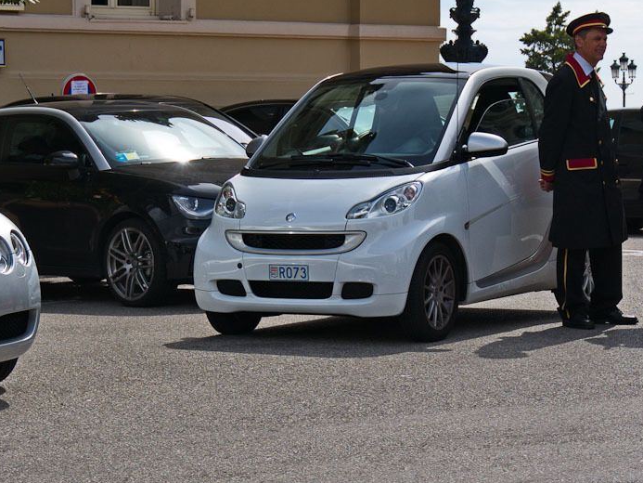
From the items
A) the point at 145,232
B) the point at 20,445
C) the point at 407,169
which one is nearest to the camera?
the point at 20,445

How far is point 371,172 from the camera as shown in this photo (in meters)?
9.69

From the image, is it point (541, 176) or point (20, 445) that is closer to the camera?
point (20, 445)

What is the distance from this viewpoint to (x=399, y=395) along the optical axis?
25.3 ft

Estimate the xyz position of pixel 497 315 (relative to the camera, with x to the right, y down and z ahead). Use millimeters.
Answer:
(1298, 543, 11418)

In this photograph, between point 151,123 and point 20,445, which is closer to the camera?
point 20,445

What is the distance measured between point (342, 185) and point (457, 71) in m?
1.51

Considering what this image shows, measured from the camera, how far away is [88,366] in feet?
28.9

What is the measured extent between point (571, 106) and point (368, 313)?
2.13m

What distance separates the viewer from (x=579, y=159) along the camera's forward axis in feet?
33.6

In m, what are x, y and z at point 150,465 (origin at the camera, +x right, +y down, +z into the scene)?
(-0.68, 0.89, 6.18)

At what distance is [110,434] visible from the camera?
6.82 meters

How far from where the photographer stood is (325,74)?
83.2 feet

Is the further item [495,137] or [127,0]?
[127,0]

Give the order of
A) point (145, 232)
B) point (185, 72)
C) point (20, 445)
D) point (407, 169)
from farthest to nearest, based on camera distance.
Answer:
point (185, 72)
point (145, 232)
point (407, 169)
point (20, 445)

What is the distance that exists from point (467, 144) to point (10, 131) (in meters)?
5.13

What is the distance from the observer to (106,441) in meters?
6.66

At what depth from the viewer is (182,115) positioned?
45.4 ft

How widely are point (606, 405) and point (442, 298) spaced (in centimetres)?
242

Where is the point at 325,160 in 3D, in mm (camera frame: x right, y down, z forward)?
(24, -522, 9982)

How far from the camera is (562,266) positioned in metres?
10.4

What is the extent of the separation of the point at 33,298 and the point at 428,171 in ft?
9.42

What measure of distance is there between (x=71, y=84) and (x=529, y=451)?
14.5 metres
